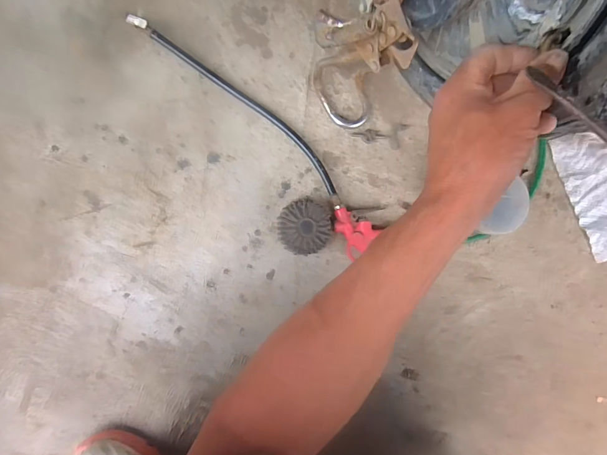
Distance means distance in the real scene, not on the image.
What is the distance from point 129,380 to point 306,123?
16.72 inches

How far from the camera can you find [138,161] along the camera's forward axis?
45.8cm

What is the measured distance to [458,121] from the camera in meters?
0.246

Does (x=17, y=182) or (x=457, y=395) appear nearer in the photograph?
(x=17, y=182)

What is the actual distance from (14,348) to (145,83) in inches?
15.05

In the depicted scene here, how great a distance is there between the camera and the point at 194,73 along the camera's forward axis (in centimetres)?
47.1

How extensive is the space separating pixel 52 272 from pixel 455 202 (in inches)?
18.59

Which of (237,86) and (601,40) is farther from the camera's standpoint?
(237,86)

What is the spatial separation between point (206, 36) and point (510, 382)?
0.655 metres

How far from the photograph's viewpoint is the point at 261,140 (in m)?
0.478

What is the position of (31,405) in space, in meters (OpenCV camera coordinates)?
(-0.363, 0.238, 0.475)

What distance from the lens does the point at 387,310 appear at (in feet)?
0.847

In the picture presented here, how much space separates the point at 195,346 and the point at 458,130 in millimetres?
412

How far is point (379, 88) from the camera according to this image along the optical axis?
50.5 centimetres

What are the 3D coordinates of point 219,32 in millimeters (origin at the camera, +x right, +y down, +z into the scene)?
(-113, -263, 480)

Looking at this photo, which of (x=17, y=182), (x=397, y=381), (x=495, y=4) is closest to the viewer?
(x=495, y=4)

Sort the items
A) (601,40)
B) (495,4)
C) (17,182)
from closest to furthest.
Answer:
(601,40)
(495,4)
(17,182)

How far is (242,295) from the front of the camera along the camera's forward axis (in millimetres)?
479

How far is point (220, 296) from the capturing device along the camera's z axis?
475 millimetres

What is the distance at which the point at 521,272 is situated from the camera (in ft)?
1.718

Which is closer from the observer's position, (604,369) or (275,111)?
(275,111)

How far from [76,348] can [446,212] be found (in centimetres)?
48.9

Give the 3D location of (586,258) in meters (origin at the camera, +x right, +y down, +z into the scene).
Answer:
(0.430, 0.047, 0.539)
